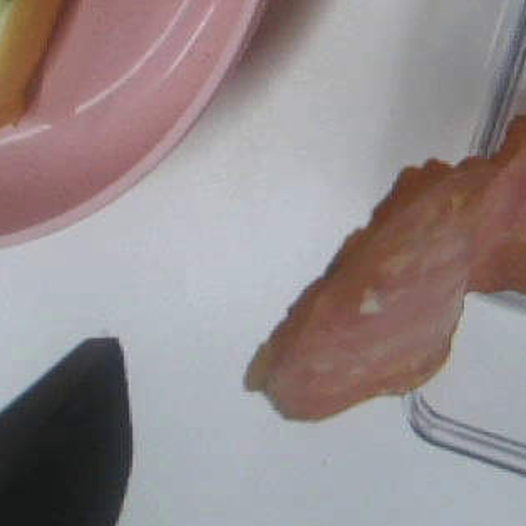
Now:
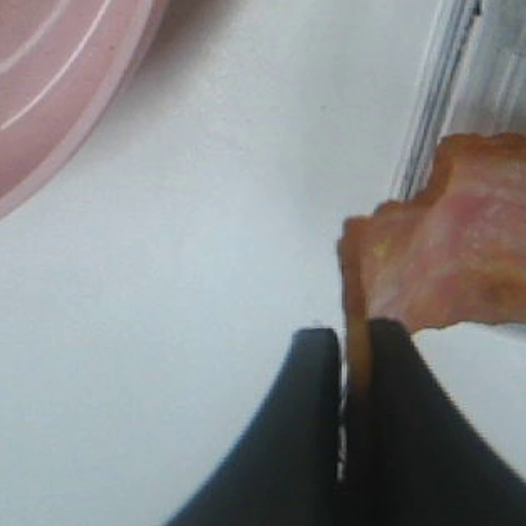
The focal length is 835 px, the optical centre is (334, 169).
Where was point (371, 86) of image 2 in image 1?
[437, 91]
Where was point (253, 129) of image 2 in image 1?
[329, 131]
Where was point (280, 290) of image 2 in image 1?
hidden
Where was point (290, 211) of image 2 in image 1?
[360, 207]
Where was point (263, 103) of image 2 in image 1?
[339, 106]
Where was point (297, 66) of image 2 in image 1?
[371, 73]
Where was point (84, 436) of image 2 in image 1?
[161, 419]
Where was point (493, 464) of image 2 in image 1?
on the gripper
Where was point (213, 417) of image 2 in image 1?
hidden
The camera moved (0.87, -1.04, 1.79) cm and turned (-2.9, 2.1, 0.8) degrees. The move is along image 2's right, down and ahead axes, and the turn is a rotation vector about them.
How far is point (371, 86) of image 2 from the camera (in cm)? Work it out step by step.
In image 1: (437, 91)
Lens distortion: small
With the camera's turn undone = (437, 91) rotated by (2.9, -2.1, -0.8) degrees = (405, 47)
Shift in y = 47 - 86 = -39 px
Pixels from centre = 47 - 169 = -122 px
Depth = (focal length × move down - pixels from centre × move ahead) / shift = (835 × (-1.04) - (-122) × 1.79) / (-39) = (-868.4 - (-218.38)) / (-39) = -650.02 / (-39) = 16.7 cm
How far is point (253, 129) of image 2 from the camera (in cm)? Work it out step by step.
In image 1: (329, 131)
Lens distortion: small
With the camera's turn undone = (329, 131) rotated by (2.9, -2.1, -0.8) degrees = (297, 89)
Shift in x = 297 - 253 = 44 px
Pixels from centre = 297 - 334 = -37 px
Depth = (focal length × move right - pixels from centre × move ahead) / shift = (835 × 0.87 - (-37) × 1.79) / 44 = (726.45 - (-66.23)) / 44 = 792.68 / 44 = 18.0 cm
